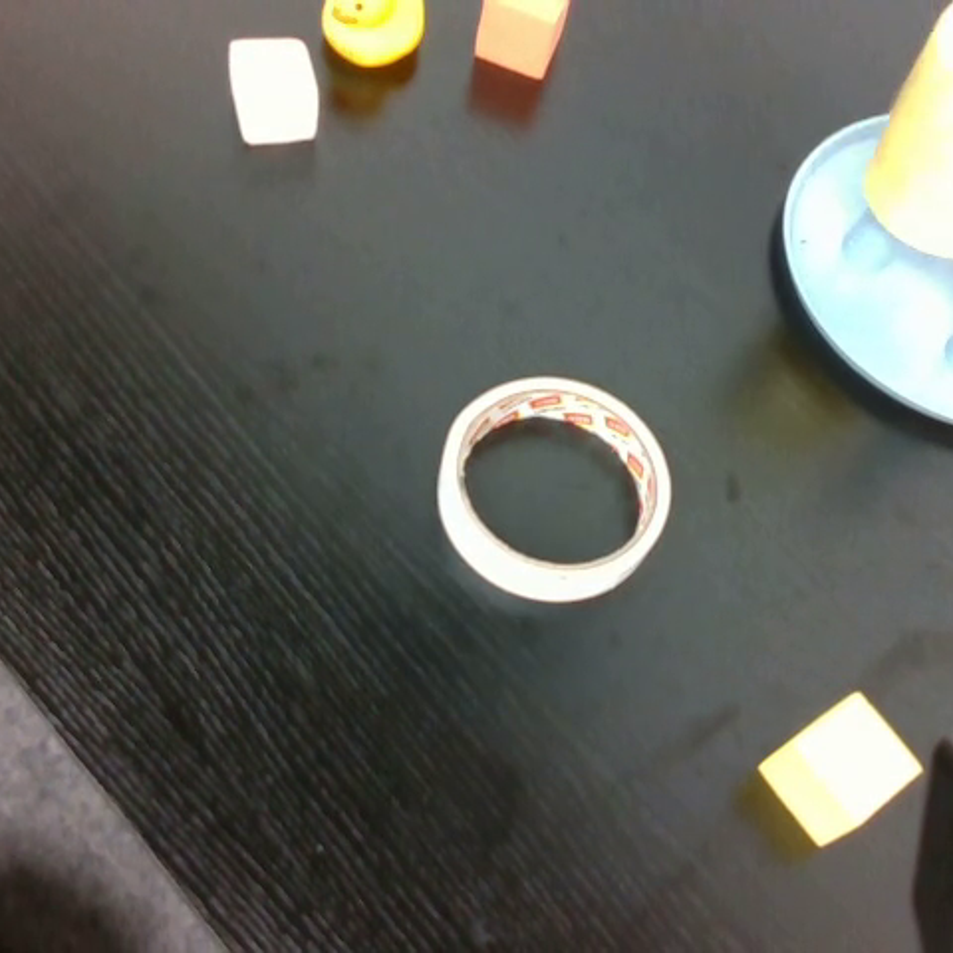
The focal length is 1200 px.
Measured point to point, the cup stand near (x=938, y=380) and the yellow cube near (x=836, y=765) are 223mm apart.
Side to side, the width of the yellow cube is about 47mm.
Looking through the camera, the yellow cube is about 423mm away.
